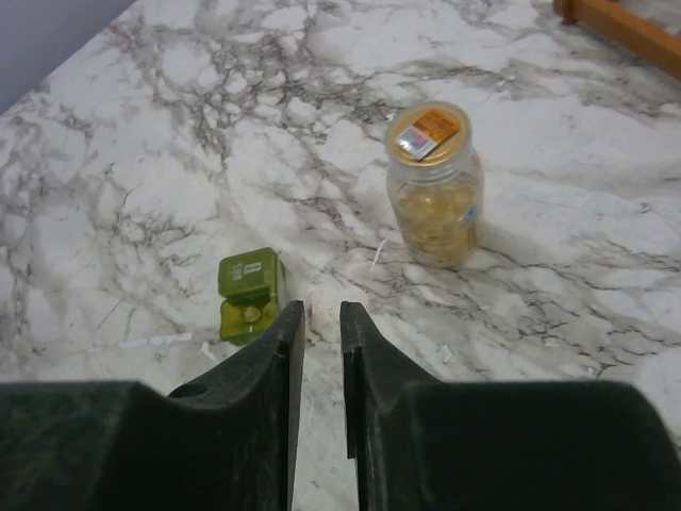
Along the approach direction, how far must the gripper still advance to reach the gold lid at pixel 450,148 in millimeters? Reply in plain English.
About 72 millimeters.
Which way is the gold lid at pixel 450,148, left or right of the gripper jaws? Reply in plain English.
Right.
